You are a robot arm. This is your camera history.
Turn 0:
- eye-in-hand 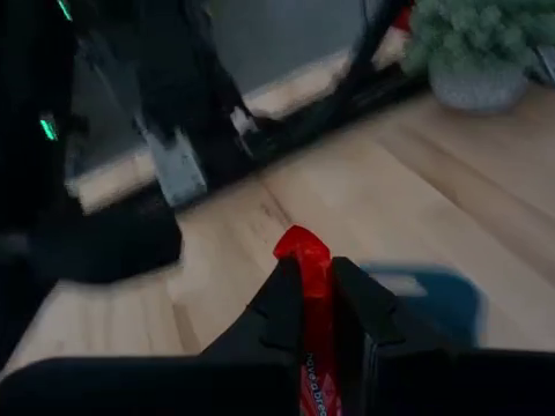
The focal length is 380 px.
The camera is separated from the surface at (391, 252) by 317 mm.
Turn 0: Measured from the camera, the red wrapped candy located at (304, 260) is 99 mm away.
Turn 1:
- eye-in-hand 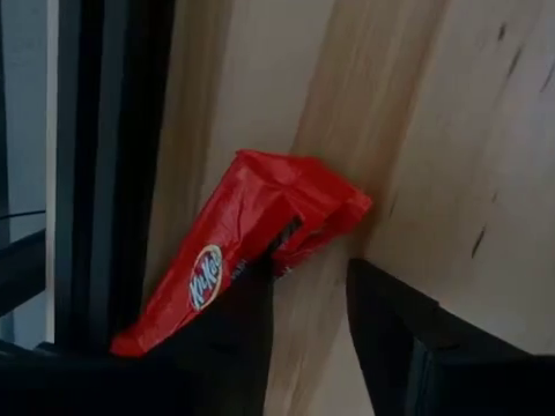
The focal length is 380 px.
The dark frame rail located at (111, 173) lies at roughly 94 mm from the camera.
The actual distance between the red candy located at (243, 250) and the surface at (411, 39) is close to 59 mm.
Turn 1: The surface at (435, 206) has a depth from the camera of 89 mm.
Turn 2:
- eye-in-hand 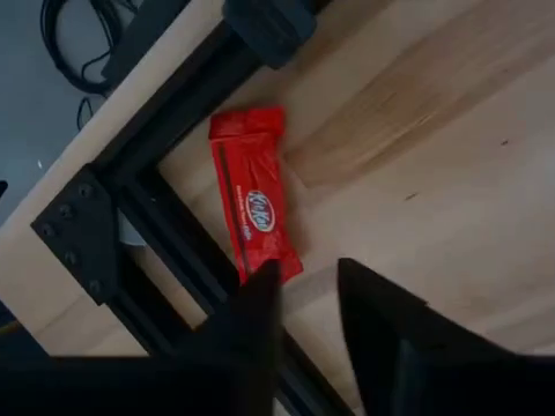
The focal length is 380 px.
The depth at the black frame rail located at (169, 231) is 186 mm.
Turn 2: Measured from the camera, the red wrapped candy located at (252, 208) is 171 mm away.
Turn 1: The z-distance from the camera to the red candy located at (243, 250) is 90 mm.
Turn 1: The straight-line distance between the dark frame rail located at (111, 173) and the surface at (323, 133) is 54 mm.
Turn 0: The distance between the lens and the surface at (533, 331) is 249 mm.
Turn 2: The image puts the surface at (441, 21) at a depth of 141 mm.
